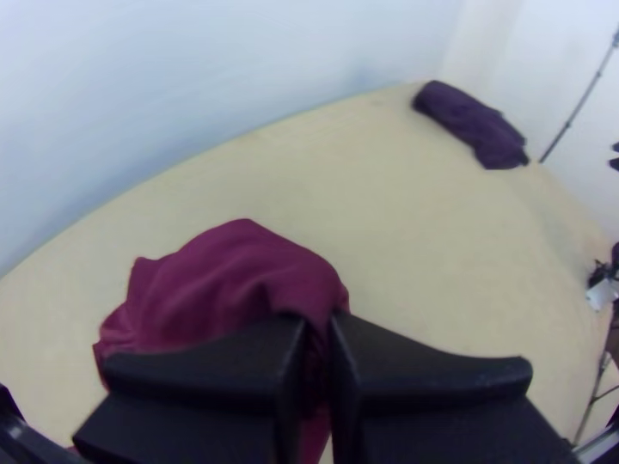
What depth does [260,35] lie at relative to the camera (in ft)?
1.34

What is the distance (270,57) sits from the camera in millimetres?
457

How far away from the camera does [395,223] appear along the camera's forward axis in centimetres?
41.6

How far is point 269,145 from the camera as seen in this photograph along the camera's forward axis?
47.8 centimetres

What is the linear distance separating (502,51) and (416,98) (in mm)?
1413

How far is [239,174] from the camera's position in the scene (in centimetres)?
43.3

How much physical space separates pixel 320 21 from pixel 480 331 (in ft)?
1.93

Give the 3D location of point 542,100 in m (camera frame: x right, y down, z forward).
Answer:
(1.409, -0.815, 1.250)

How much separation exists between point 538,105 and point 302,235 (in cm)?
187.2

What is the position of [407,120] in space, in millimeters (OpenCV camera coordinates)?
(211, -241, 584)

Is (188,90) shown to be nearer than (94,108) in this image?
No

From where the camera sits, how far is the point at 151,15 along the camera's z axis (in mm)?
266

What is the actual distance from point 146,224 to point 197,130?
0.19 meters

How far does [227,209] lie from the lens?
39.4cm

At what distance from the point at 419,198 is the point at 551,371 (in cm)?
36.0

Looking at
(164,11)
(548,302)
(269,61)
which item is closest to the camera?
(164,11)

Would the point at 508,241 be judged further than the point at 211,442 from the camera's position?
Yes

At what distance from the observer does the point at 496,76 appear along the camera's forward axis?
4.717 feet

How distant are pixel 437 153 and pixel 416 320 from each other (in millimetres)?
351

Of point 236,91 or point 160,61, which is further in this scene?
point 236,91

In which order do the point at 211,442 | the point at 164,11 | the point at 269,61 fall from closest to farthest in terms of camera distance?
the point at 211,442 → the point at 164,11 → the point at 269,61

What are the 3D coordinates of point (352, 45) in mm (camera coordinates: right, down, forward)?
(93, -420, 569)

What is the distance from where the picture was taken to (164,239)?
356 mm
